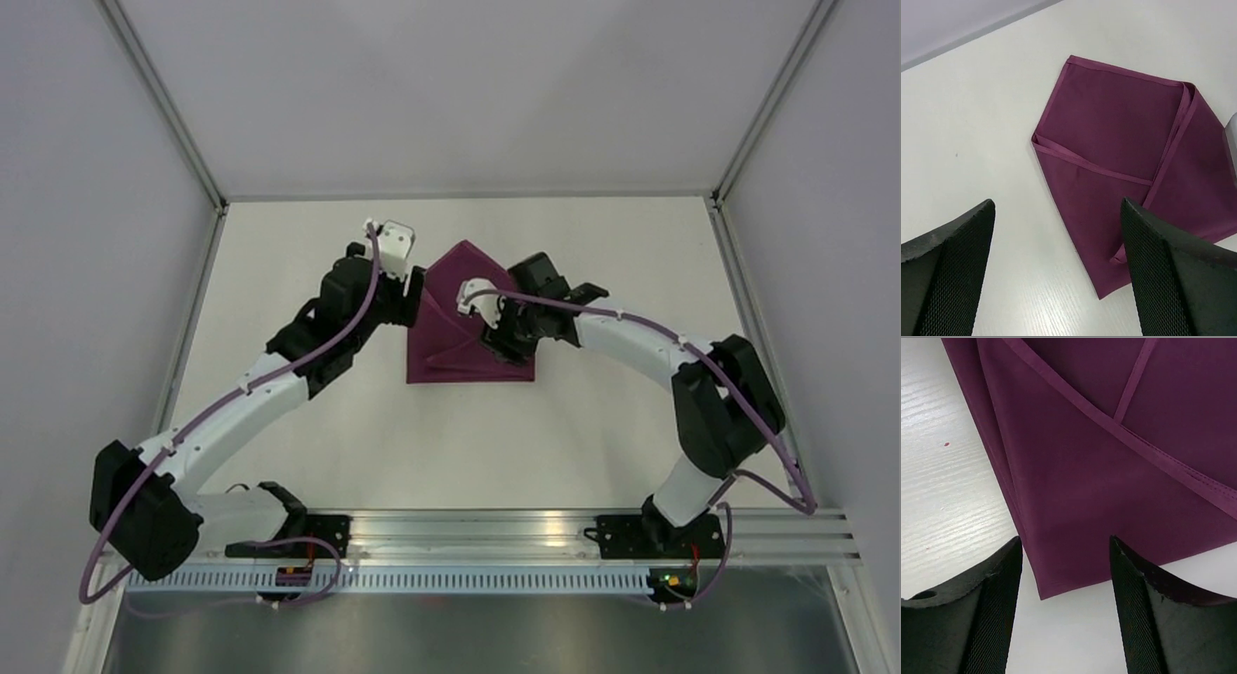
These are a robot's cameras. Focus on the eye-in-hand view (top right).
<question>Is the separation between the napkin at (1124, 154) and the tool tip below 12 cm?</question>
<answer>Nope</answer>
